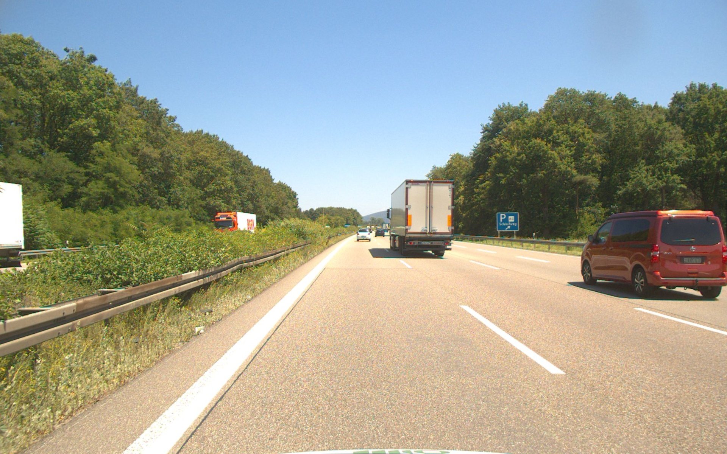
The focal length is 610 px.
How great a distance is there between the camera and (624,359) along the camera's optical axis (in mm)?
7321

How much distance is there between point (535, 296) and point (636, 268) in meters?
2.83

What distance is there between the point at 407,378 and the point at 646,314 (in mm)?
6753

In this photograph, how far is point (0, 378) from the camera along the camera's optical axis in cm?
487

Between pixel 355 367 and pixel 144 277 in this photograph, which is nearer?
pixel 355 367

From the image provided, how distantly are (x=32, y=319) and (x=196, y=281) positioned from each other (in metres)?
5.83

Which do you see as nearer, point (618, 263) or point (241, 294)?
point (241, 294)

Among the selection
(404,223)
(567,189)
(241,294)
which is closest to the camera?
(241,294)

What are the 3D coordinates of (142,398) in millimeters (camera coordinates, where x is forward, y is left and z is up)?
(5498, 2036, -1501)

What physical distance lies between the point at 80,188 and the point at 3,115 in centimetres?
1877

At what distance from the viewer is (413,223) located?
3146cm

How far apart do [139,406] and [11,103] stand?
71.5 meters

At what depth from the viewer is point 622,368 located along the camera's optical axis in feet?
22.2

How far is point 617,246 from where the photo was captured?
15.9 m

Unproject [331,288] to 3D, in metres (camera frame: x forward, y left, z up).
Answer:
(15.56, 0.95, -1.58)

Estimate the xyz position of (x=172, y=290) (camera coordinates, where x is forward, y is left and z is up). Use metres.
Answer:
(9.81, 3.17, -1.03)

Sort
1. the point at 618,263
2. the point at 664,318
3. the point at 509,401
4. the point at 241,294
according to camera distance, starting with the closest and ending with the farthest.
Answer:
1. the point at 509,401
2. the point at 664,318
3. the point at 241,294
4. the point at 618,263

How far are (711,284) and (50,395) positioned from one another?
41.1ft

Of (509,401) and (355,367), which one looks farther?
(355,367)

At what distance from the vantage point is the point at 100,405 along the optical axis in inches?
204

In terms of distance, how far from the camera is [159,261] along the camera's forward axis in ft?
33.8

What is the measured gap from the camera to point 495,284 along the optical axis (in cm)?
1715

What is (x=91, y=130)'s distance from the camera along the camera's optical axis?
2829 inches
